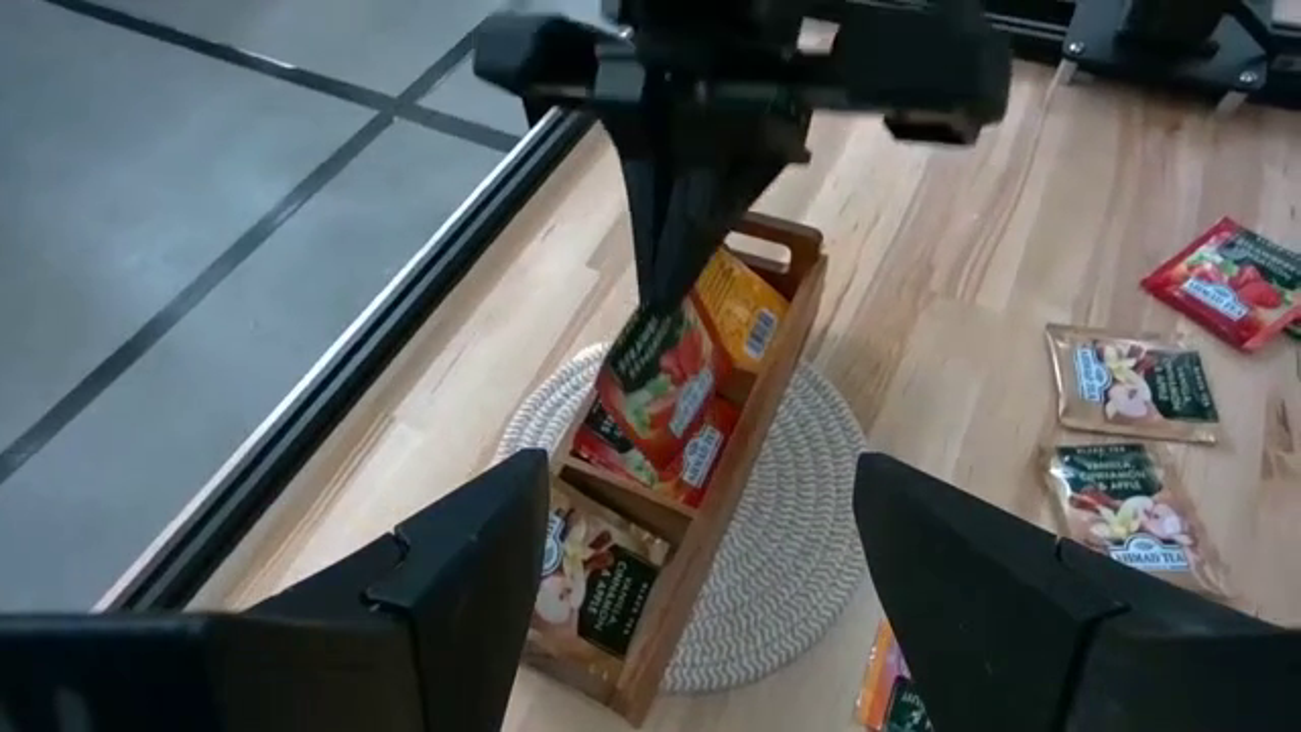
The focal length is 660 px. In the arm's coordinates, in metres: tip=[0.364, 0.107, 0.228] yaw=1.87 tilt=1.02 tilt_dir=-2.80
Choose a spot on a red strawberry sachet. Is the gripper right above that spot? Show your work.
Red strawberry sachet: at (1230, 281)
Where the gripper would land: below the picture
Offset right in the picture ≈ 0.309 m
Offset up in the picture ≈ 0.220 m
Picture right, in the arm's axes = (cos(yaw), sin(yaw)) = (cos(1.87), sin(1.87)) = (-0.295, 0.956)
Picture up, in the arm's axes = (-sin(yaw), cos(yaw)) = (-0.956, -0.295)
Move = offset right * picture right + offset up * picture up = 0.309 * (-0.295, 0.956) + 0.220 * (-0.956, -0.295) = (-0.301, 0.231) m
New position = tip + move = (0.364, 0.107) + (-0.301, 0.231) = (0.063, 0.338) m
Distance to move = sqrt((-0.301)^2 + 0.231^2) = 0.379 m
Lined up (within 0.02 m)? 0.379 >= 0.02, so no
